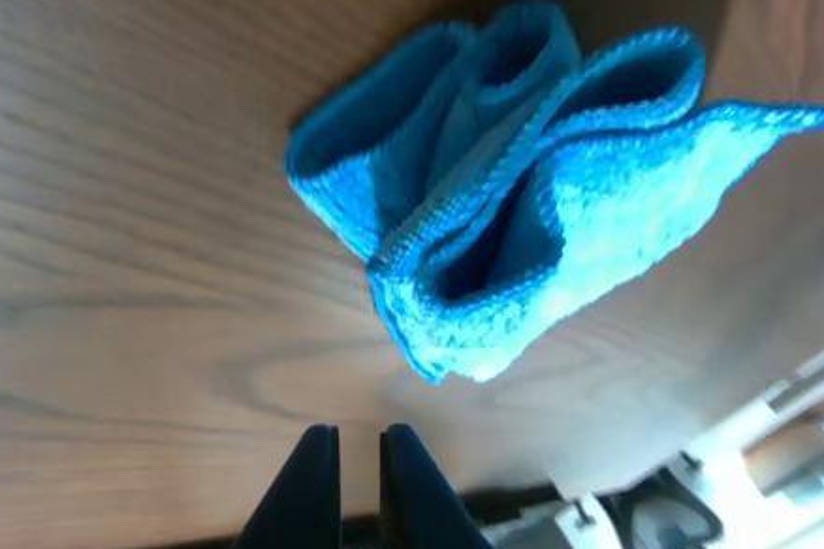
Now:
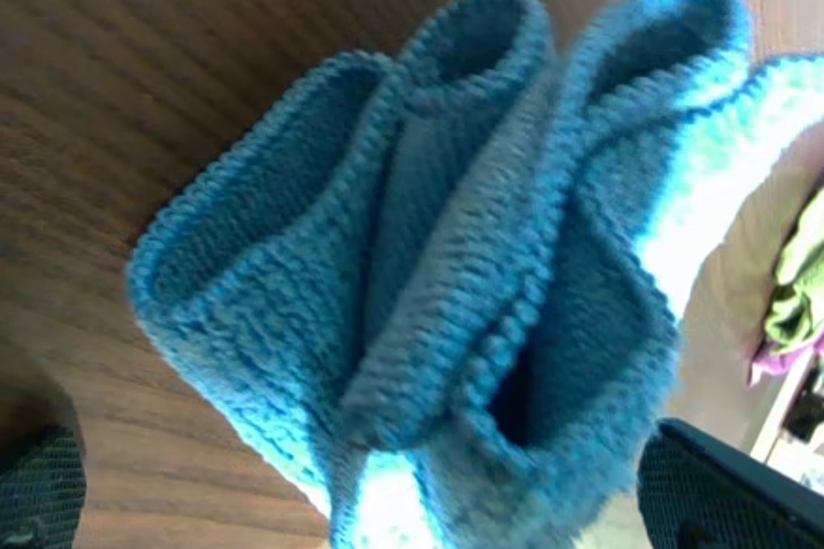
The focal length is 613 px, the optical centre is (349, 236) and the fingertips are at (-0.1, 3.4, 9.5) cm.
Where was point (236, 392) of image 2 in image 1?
[336, 221]
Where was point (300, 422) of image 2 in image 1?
[372, 240]
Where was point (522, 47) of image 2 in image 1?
[535, 66]
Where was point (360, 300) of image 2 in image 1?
[421, 185]
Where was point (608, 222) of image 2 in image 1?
[547, 193]
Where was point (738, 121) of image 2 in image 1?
[671, 141]
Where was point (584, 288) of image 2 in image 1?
[515, 224]
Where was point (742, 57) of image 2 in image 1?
[681, 102]
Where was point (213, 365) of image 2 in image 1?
[323, 207]
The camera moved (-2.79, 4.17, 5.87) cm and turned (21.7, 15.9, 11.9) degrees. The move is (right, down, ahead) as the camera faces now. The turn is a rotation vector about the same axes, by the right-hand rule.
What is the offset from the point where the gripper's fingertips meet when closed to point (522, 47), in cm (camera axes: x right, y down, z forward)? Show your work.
In image 1: (535, 66)
Lens distortion: small
With the camera's turn undone = (535, 66) rotated by (-21.7, -15.9, -11.9) degrees = (343, 289)
Parallax in y = 289 - 47 = 242 px
Pixels from centre = 289 - 236 = 53 px
Depth = (focal length · move down - pixels from centre · move ahead) / parallax = (613 · 4.17 - 53 · 5.87) / 242 = (2556.21 - 311.11) / 242 = 2245.1 / 242 = 9.3 cm
Right of the camera = (x - centre x) · depth / focal length = (522 - 349) · 9.3 / 613 = 2.6 cm
Down from the camera = (y - centre y) · depth / focal length = (47 - 236) · 9.3 / 613 = -2.9 cm
Offset = (right, down, depth) - fingertips = (2.6, -2.9, 9.3) - (-0.1, 3.4, 9.5) = (2.7, -6.3, -0.2) cm
Would closing now pinch that exact spot? no
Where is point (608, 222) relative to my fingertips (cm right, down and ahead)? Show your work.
In image 1: (547, 193)
Lens distortion: small
With the camera's turn undone = (547, 193) rotated by (-21.7, -15.9, -11.9) degrees = (385, 405)
Parallax in x = 385 - 608 = -223 px
Pixels from centre = 385 - 349 = 36 px
Depth = (focal length · move right - pixels from centre · move ahead) / parallax = (613 · (-2.79) - 36 · 5.87) / (-223) = (-1710.27 - 211.32) / (-223) = -1921.59 / (-223) = 8.6 cm
Right of the camera = (x - centre x) · depth / focal length = (608 - 349) · 8.6 / 613 = 3.6 cm
Down from the camera = (y - centre y) · depth / focal length = (222 - 236) · 8.6 / 613 = -0.2 cm
Offset = (right, down, depth) - fingertips = (3.6, -0.2, 8.6) - (-0.1, 3.4, 9.5) = (3.7, -3.6, -0.9) cm
Would closing now pinch that exact spot? no
